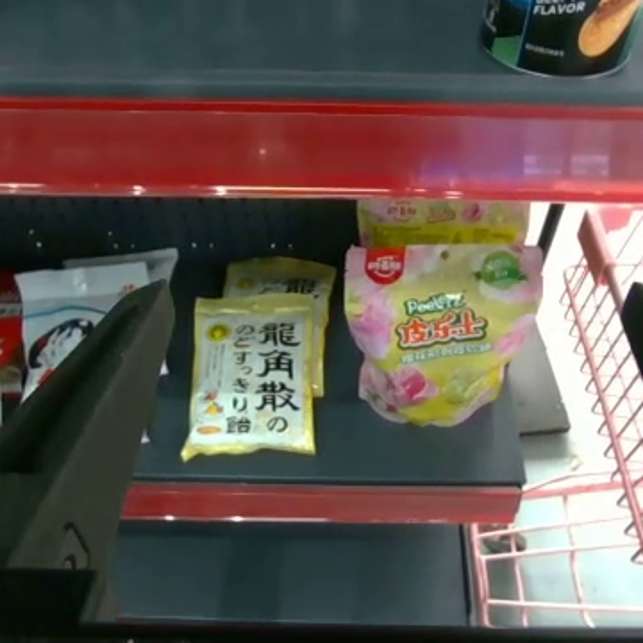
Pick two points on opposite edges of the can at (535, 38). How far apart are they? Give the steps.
Physical size ≈ 6.1 cm
Opposite edges: (481, 38), (631, 38)
Apparent size = 631 − 481 = 150 px
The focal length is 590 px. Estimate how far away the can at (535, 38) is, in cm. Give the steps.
Distance from the camera = focal length × physical size / apparent size = 590 × 6.1 / 150 = 24.0 cm
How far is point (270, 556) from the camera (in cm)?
92.6
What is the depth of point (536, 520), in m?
1.00
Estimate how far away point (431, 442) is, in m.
0.61
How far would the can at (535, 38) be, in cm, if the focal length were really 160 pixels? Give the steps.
Distance from the camera = focal length × physical size / apparent size = 160 × 6.1 / 150 = 6.5 cm
